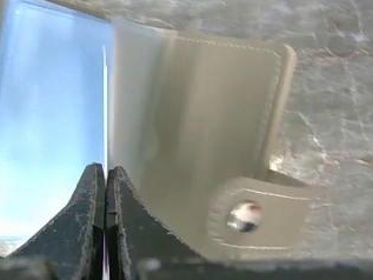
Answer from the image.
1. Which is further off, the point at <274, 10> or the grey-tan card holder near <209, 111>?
point at <274, 10>
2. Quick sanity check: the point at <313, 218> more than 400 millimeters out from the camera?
No.
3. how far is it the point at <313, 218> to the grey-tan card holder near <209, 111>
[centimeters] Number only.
9.0
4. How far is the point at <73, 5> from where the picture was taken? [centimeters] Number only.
20.7
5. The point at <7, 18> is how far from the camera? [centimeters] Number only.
15.9
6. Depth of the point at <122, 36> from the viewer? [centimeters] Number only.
17.8
